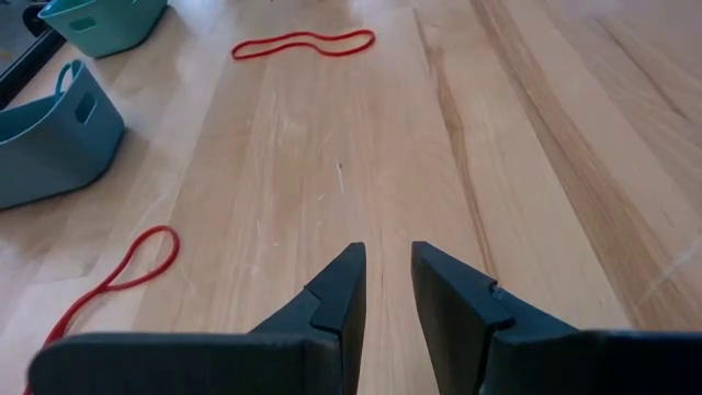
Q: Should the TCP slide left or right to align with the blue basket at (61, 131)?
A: Left.
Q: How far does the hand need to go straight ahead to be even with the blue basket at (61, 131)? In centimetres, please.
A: Approximately 15.1 centimetres.
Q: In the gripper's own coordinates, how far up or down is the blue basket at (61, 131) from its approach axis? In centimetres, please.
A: 1.8 centimetres up.
